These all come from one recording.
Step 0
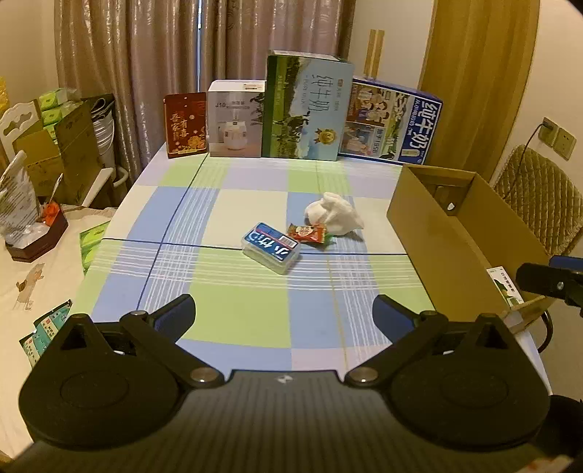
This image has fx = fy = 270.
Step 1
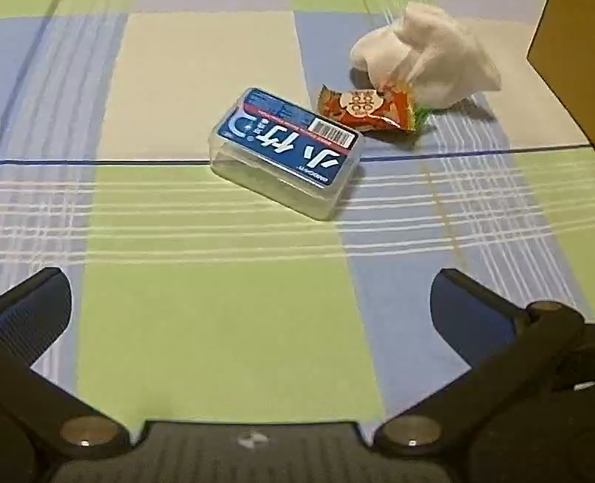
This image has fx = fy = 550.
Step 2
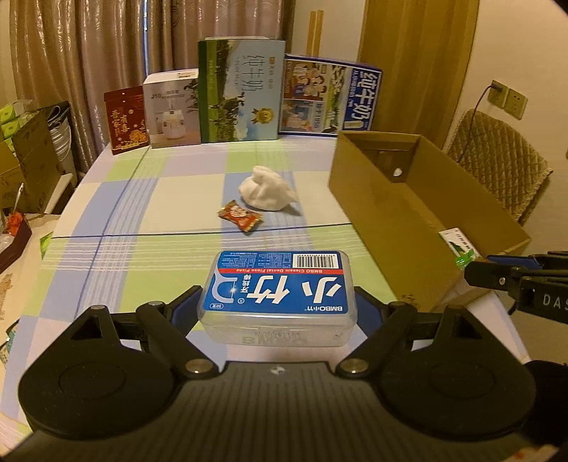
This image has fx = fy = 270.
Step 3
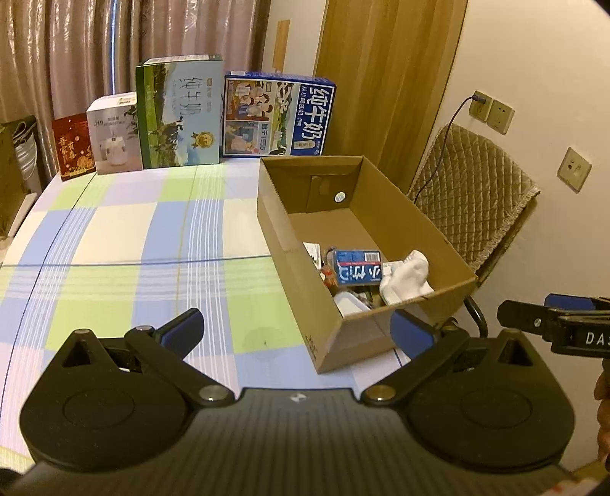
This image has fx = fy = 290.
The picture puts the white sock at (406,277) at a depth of 37 centimetres.
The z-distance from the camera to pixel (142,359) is 7 centimetres.
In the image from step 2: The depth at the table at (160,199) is 45 centimetres.
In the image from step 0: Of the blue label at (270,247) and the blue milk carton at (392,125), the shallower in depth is the blue label.
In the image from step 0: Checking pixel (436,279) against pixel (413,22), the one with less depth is pixel (436,279).
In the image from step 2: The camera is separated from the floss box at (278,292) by 12 centimetres.
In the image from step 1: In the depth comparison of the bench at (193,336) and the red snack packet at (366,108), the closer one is the bench.
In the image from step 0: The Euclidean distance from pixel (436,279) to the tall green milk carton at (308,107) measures 44 centimetres.
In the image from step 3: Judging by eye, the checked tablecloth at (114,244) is 42 centimetres from the camera.
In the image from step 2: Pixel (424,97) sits 75 centimetres from the camera.
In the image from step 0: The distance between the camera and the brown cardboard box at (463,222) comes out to 54 centimetres.
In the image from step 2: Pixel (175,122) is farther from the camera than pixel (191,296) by 43 centimetres.
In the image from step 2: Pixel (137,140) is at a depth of 57 centimetres.
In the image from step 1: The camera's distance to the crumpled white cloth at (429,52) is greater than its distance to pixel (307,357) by 8 centimetres.
